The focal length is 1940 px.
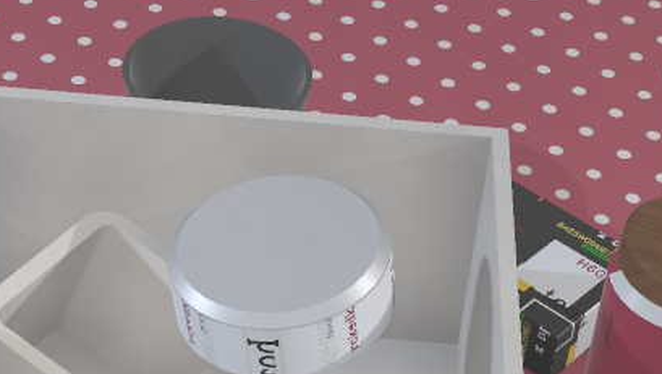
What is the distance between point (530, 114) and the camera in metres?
1.01

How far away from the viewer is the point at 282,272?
71.6cm

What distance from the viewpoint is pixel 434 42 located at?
3.444 feet

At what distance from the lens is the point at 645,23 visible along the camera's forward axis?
108.1cm

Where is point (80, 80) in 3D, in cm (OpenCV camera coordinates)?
(-12.9, -5.5, 99.8)

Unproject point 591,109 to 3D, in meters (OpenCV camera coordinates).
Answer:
(0.136, -0.041, 1.014)

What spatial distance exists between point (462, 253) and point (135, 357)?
146 mm

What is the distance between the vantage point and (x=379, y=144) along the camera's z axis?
0.79 m

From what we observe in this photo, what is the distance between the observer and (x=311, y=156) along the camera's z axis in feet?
2.62

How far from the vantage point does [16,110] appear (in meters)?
0.79

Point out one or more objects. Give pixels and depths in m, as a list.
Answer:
- can (282,277): 0.714 m
- bin (97,337): 0.800 m

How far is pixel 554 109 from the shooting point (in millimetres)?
1011
